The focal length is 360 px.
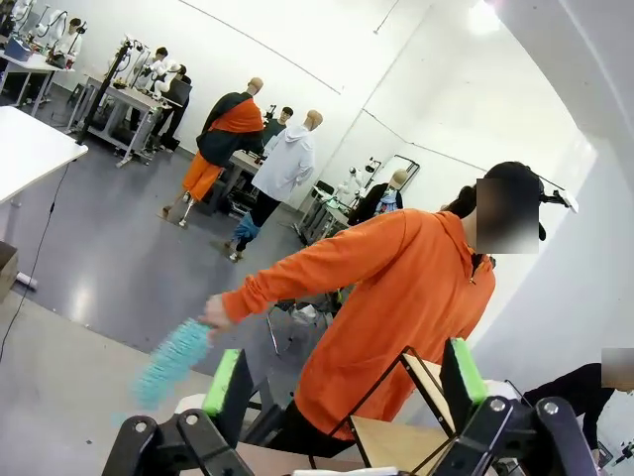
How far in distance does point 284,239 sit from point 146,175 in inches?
85.44

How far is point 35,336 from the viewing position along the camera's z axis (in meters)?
1.353

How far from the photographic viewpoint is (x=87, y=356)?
1.506 m

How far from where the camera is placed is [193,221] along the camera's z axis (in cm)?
387.3

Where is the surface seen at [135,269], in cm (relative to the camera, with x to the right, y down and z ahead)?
(-137.4, 19.2, 246.6)

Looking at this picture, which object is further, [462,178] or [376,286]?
[462,178]

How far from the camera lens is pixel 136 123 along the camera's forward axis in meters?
4.499

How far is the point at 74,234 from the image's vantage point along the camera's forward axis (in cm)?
229.5

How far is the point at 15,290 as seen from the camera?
1472mm

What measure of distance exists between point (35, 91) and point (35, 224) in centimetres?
266.1

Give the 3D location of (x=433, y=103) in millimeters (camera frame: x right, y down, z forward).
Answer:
(1998, -2416, 5668)

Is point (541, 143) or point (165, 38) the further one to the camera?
point (165, 38)

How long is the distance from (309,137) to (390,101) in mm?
3354

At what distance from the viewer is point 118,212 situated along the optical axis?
2.983 meters

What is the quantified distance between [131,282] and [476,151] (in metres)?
4.125

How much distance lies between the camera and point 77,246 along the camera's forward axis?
2.202 meters

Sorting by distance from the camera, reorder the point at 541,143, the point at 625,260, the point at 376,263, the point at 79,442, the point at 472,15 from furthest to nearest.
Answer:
1. the point at 472,15
2. the point at 541,143
3. the point at 625,260
4. the point at 79,442
5. the point at 376,263

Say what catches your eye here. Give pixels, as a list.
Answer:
- duster (170, 360)
